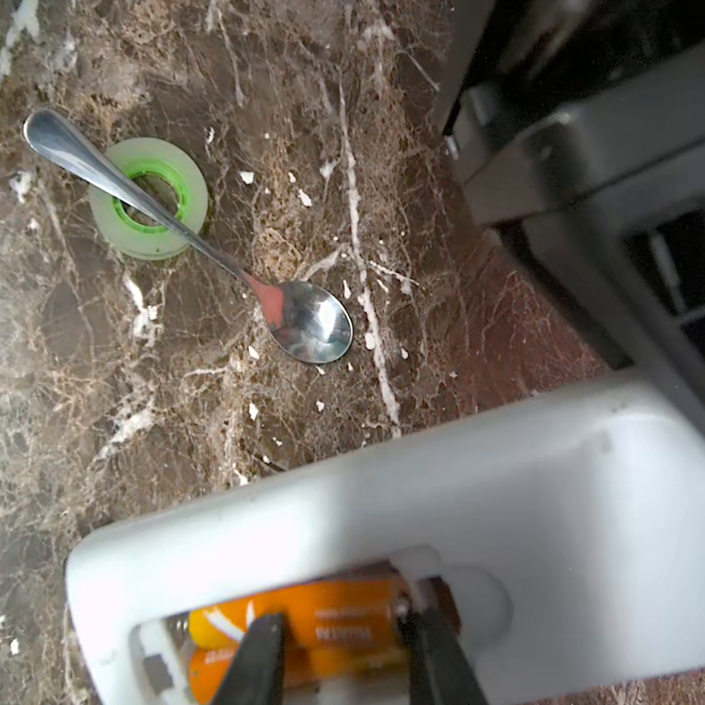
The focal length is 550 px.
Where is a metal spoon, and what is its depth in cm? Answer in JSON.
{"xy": [307, 318], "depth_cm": 25.8}
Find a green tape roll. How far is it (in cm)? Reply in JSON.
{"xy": [148, 157], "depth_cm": 25.1}
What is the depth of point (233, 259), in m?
0.271
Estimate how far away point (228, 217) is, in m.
0.273
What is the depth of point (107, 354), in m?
0.247
